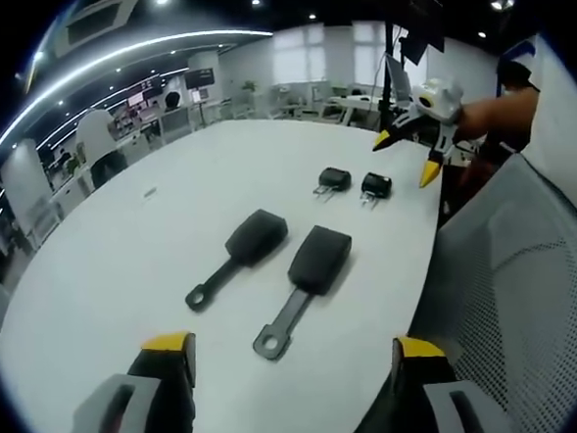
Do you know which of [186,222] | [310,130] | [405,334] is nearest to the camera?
[405,334]

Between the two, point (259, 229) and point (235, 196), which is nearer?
point (259, 229)

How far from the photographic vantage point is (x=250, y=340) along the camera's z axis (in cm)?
16.5

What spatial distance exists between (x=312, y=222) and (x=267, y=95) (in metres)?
3.782

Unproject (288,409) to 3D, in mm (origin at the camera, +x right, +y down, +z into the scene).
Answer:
(0, 152, 111)

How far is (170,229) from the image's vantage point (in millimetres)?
302

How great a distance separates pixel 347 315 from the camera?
0.181m

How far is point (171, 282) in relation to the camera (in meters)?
0.220

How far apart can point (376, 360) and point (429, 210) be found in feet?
0.904

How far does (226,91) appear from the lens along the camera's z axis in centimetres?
349.4

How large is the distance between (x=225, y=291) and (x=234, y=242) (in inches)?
2.38

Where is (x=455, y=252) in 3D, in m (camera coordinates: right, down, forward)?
(0.228, 0.043, 0.214)

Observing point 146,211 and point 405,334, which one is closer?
point 405,334

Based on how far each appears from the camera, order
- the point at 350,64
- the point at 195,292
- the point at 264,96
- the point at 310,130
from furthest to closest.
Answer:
the point at 264,96
the point at 350,64
the point at 310,130
the point at 195,292

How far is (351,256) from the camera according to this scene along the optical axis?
0.242 meters

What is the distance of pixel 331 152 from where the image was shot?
50.2 centimetres

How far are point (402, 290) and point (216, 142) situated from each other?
0.689 metres

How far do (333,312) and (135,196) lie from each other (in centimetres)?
51.3

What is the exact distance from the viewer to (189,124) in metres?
2.258

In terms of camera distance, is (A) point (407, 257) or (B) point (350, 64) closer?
(A) point (407, 257)

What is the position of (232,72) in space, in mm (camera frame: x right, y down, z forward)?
(-1110, -2928, 3352)

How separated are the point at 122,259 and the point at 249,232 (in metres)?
0.230

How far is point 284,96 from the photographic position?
3.255 meters
